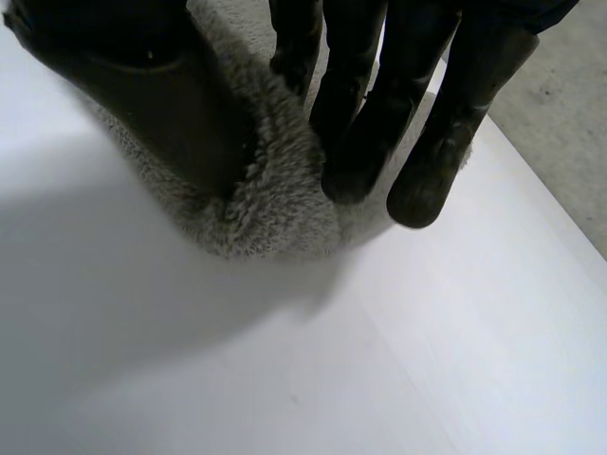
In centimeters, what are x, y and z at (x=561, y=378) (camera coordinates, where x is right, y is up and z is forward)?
(17.0, -10.0, 24.0)

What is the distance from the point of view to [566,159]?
21.40 inches

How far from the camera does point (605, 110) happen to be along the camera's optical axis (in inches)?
19.85

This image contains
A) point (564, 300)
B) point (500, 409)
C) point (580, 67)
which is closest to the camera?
point (500, 409)

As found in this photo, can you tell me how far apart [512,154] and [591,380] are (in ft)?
1.223

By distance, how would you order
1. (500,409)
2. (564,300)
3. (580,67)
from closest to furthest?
(500,409) → (564,300) → (580,67)

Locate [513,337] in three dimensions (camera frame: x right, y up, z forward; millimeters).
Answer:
(133, -71, 231)

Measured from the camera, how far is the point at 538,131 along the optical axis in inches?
21.91

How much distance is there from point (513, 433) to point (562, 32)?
553 millimetres

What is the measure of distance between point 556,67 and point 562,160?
0.132 metres

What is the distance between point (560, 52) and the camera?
0.519 m

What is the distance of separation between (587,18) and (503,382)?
0.537 meters

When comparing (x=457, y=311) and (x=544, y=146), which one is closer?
(x=457, y=311)

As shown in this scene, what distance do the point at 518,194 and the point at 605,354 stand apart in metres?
0.194

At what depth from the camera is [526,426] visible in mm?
198

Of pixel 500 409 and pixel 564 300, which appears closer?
pixel 500 409

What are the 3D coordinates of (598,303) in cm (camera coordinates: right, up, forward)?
(30.2, -8.0, 37.4)

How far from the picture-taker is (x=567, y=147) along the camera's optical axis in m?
0.539

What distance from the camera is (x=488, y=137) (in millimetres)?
511

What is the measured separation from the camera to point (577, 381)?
0.824 feet

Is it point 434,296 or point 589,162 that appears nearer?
point 434,296

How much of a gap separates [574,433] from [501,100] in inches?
19.71

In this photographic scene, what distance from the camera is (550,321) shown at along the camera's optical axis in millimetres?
273
